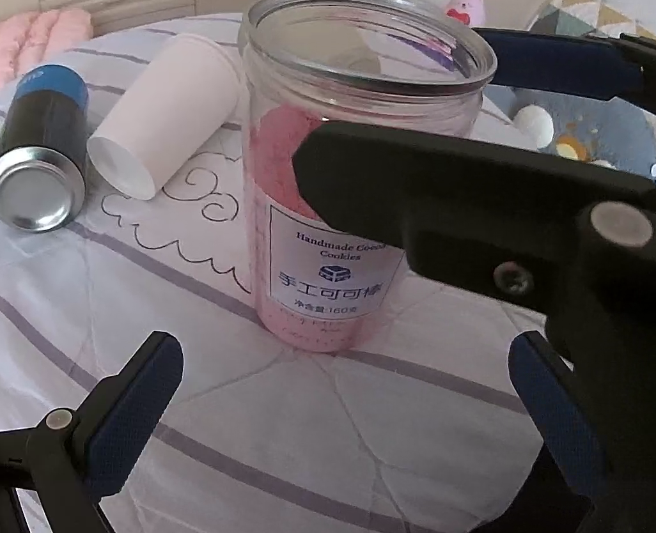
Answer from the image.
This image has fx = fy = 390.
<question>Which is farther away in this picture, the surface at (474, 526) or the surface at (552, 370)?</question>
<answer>the surface at (474, 526)</answer>
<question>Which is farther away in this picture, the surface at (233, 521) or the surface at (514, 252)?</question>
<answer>the surface at (233, 521)</answer>
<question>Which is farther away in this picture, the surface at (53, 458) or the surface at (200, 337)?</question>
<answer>the surface at (200, 337)</answer>
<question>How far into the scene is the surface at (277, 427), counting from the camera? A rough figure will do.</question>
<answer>0.15 metres</answer>
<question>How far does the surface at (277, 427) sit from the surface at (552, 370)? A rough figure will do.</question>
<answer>0.10 metres</answer>
